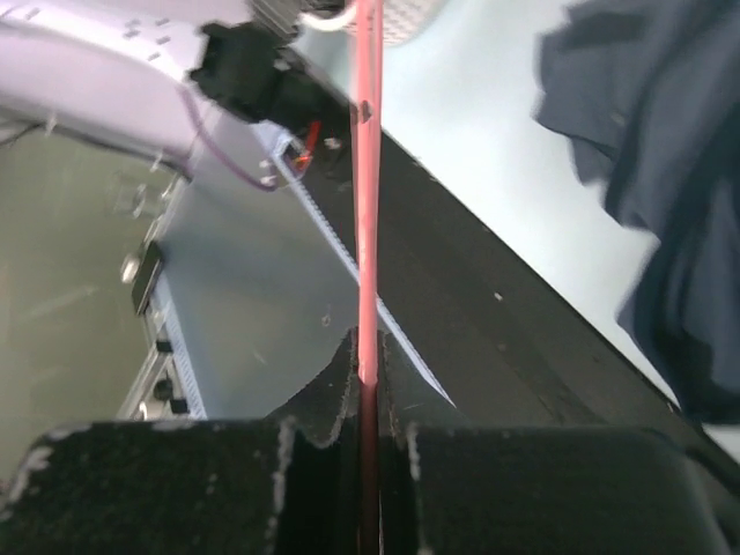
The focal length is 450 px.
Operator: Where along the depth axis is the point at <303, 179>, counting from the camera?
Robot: 56.3 cm
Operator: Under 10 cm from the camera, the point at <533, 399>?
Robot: No
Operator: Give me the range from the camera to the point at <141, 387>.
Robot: 77.0 cm
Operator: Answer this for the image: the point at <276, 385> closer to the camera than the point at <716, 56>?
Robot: No
